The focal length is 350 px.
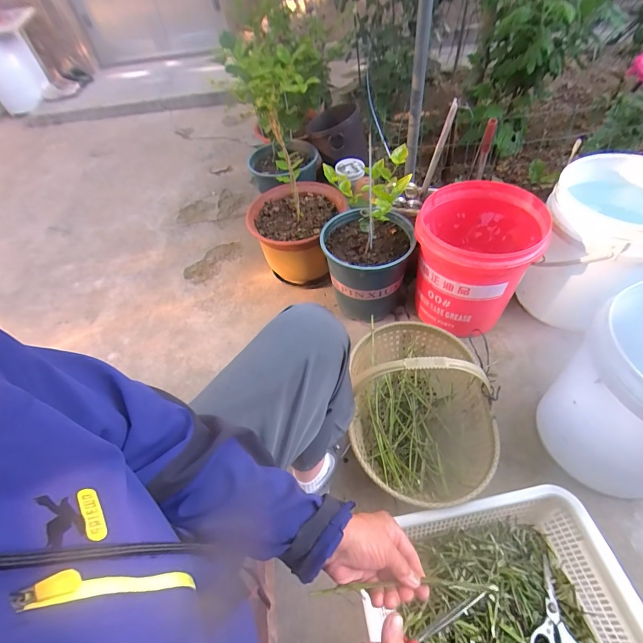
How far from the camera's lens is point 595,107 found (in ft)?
4.656

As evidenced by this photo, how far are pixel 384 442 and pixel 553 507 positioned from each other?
328 millimetres

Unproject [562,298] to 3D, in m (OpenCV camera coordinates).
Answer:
(0.644, -0.062, 0.935)

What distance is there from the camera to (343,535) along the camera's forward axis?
372mm

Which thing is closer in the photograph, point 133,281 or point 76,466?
point 76,466

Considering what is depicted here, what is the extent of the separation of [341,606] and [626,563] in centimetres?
54.8

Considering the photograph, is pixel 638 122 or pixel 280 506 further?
pixel 638 122

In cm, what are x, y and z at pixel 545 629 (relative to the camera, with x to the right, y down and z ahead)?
(37.3, 51.3, 58.3)

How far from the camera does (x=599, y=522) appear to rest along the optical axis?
0.715 metres

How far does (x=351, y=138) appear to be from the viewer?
1.108m

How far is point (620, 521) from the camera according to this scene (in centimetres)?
70.8

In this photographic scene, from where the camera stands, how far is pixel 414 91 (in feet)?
2.947

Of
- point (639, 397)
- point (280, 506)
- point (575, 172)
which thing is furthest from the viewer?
point (575, 172)

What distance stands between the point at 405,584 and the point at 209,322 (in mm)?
921

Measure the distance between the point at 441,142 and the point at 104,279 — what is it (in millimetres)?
1280

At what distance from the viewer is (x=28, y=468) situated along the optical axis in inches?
7.29

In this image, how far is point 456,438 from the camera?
0.789 m

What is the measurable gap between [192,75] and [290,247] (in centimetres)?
174.5

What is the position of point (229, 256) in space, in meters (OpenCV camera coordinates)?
(-0.352, -0.249, 1.334)

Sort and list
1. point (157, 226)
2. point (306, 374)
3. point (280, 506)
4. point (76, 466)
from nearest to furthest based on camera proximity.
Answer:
1. point (76, 466)
2. point (280, 506)
3. point (306, 374)
4. point (157, 226)

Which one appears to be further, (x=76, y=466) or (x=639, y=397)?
(x=639, y=397)

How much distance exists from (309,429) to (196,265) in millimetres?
1017

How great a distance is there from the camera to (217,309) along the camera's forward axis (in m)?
1.198
